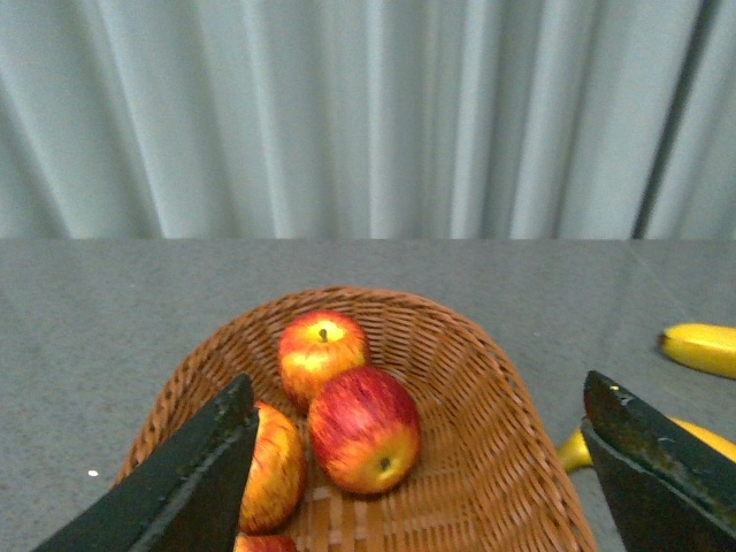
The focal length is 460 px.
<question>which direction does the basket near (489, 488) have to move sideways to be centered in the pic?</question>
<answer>left</answer>
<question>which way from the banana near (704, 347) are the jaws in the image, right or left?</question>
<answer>left</answer>
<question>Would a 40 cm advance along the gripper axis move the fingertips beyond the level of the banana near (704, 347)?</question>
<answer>yes</answer>
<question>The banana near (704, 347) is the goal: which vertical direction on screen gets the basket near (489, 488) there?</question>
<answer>up</answer>
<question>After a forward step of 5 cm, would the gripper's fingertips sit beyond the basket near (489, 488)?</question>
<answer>no</answer>
